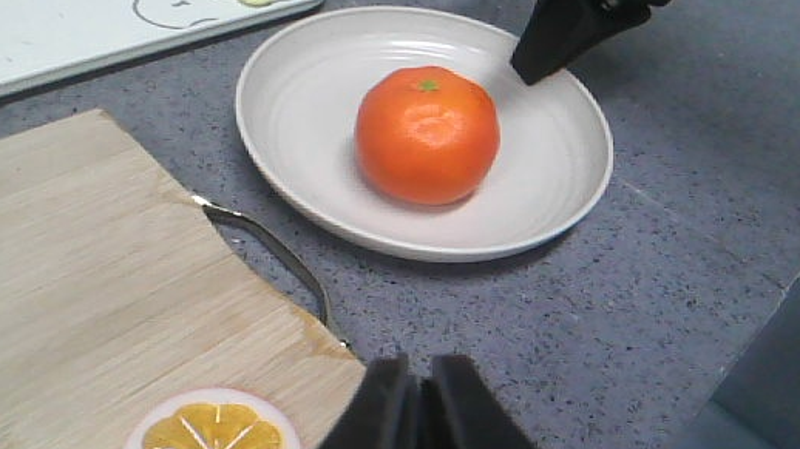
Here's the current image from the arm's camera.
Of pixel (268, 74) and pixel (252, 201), pixel (252, 201) is lower.
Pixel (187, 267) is 17 millimeters above the counter.
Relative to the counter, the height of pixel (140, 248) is 18 millimeters.
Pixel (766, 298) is 0 millimeters above the counter.
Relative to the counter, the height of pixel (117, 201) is 18 millimeters.
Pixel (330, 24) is 27 millimeters above the counter.
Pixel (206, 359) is 17 millimeters above the counter.
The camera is 259 millimeters above the counter.
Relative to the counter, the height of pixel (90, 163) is 18 millimeters.
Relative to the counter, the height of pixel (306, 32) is 28 millimeters.
